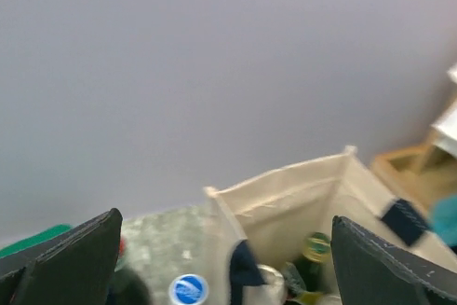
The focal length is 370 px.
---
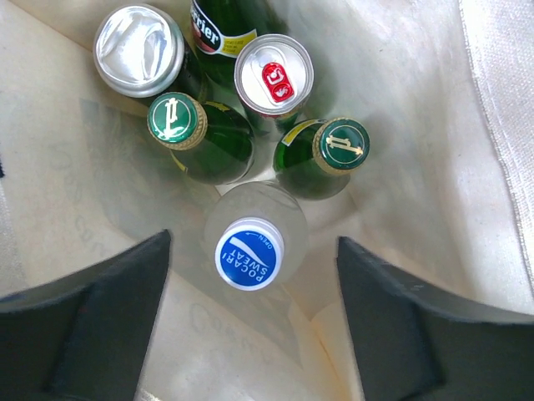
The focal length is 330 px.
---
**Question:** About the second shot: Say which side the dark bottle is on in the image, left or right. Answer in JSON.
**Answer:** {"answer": "left"}

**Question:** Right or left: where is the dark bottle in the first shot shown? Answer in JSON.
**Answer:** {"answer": "right"}

